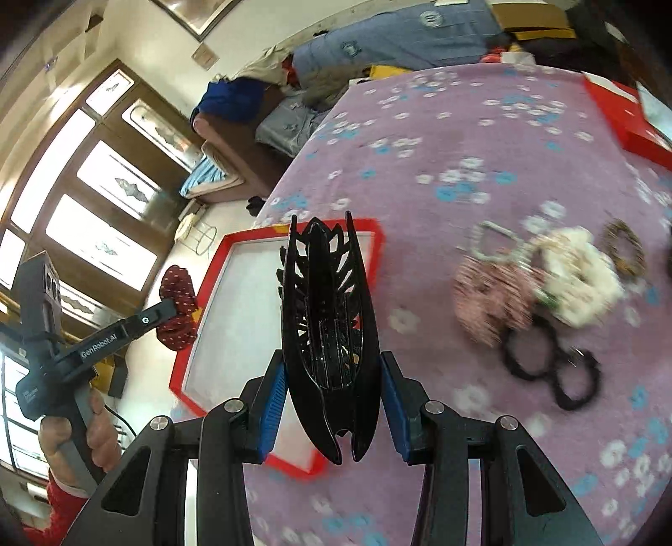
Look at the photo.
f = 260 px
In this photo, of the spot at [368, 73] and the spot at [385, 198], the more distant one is the spot at [368, 73].
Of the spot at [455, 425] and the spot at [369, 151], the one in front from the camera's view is the spot at [455, 425].
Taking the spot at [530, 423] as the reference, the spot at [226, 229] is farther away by 210.2 centimetres.
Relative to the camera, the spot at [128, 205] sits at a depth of 238.7 centimetres.
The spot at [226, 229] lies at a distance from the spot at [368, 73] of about 179.1 centimetres.
